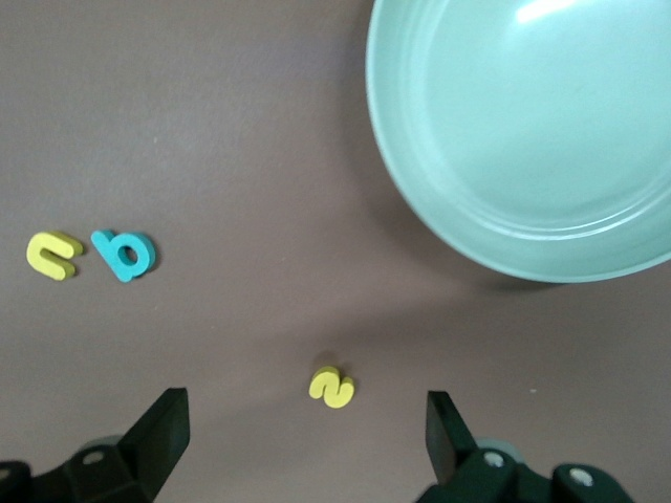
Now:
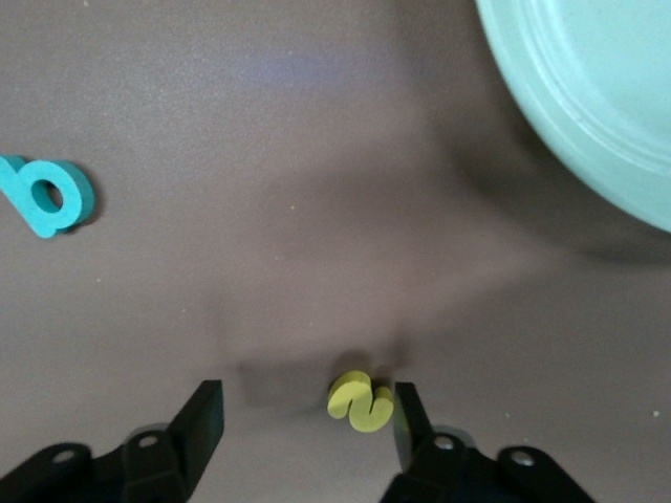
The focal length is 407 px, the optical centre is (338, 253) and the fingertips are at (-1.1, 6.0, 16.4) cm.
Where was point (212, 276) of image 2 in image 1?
[231, 304]
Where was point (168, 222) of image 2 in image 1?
[202, 269]
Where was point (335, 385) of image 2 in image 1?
[314, 375]
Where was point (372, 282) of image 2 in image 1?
[335, 306]
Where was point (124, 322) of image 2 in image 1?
[172, 336]
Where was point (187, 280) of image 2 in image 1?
[214, 307]
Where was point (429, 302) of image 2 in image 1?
[374, 318]
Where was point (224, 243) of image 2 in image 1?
[239, 282]
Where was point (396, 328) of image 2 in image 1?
[353, 336]
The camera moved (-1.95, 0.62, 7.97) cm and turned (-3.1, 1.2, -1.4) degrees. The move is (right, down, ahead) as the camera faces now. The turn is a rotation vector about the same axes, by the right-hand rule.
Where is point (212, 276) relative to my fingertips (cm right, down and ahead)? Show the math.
In image 1: (231, 304)
Lens distortion: small
Without the rotation = (231, 304) rotated by (3.1, -1.2, 1.4) degrees = (221, 279)
Disparity in x = 221 − 212 = 9 px, too small to triangulate
Depth ≈ 15.4 cm
Right of the camera = (x − centre x) × depth ÷ focal length = (212 − 338) × 15.4 ÷ 407 = -4.8 cm
Down from the camera = (y − centre y) × depth ÷ focal length = (276 − 253) × 15.4 ÷ 407 = 0.9 cm
Offset = (right, down, depth) − fingertips = (-4.8, 0.9, 15.4) − (-1.1, 6.0, 16.4) = (-3.7, -5.1, -1.0) cm
Between the fingers? no
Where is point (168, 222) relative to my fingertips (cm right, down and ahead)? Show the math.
In image 1: (202, 269)
Lens distortion: small
Without the rotation = (202, 269) rotated by (3.1, -1.2, 1.4) degrees = (192, 244)
Disparity in x = 192 − 168 = 24 px
Pixels from centre = 192 − 338 = -146 px
Depth = (focal length × move right − pixels from centre × move ahead) ÷ disparity = (407 × (-1.95) − (-146) × 7.97) ÷ 24 = (-793.65 − (-1163.62)) ÷ 24 = 369.97 ÷ 24 = 15.4 cm
Right of the camera = (x − centre x) × depth ÷ focal length = (168 − 338) × 15.4 ÷ 407 = -6.4 cm
Down from the camera = (y − centre y) × depth ÷ focal length = (222 − 253) × 15.4 ÷ 407 = -1.2 cm
Offset = (right, down, depth) − fingertips = (-6.4, -1.2, 15.4) − (-1.1, 6.0, 16.4) = (-5.3, -7.2, -1.0) cm
Between the fingers? no
